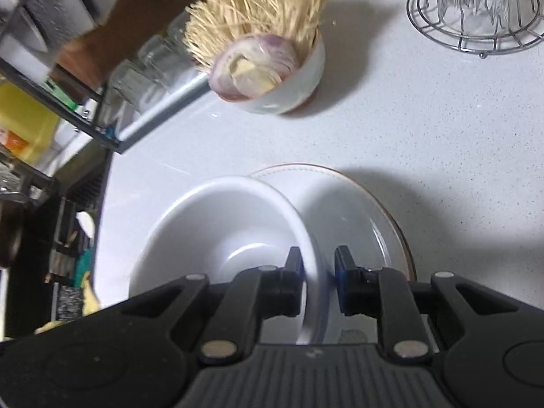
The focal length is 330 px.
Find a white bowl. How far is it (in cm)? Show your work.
Location: (297, 89)
Opposite edges: (254, 113), (325, 55)
Size in pixels = √((325 - 254)² + (113 - 55)²) = 92 px
True size ≈ 8.5 cm
Distance = focal length × true size / size in pixels = 330 × 8.5 / 92 = 30.5 cm
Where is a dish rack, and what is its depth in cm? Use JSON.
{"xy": [471, 33], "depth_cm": 27.0}
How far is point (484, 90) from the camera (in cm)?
25.1
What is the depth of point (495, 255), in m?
0.194
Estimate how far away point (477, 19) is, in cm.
25.8
